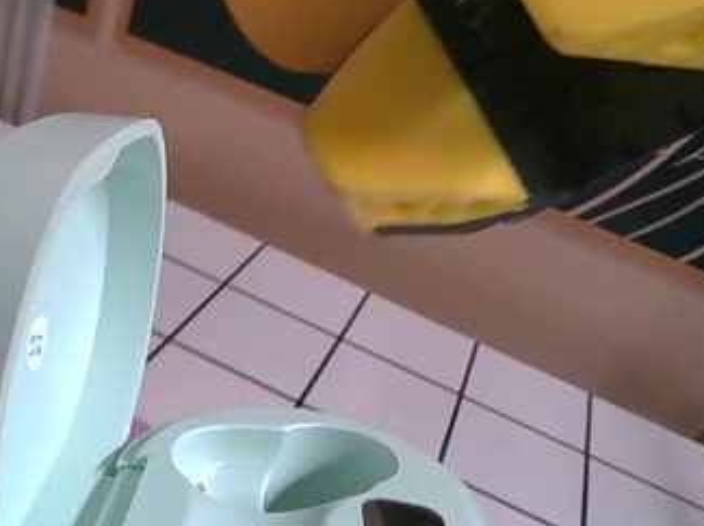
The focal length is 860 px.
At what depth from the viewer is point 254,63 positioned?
0.766 m

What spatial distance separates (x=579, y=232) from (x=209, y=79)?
0.353 m

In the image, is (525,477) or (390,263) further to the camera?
(390,263)

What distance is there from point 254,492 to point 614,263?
696 mm

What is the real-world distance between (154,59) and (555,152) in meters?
0.626

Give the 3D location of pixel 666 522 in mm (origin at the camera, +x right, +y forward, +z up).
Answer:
(215, 603, -179)

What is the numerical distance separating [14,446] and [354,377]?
0.548 m

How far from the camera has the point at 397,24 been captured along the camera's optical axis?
20.9cm

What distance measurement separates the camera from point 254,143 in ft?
2.596

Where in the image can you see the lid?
(11, 388)

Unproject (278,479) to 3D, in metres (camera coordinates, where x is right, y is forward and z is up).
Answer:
(-0.009, 0.099, -0.025)

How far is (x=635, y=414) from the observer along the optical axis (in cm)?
79.4

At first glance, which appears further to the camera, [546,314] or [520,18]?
[546,314]

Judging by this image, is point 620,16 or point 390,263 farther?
point 390,263

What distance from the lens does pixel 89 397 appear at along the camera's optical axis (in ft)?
0.313

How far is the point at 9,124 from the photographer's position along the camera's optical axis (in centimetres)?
79.6

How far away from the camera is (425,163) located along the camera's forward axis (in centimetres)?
19.8

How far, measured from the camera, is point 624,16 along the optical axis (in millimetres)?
133
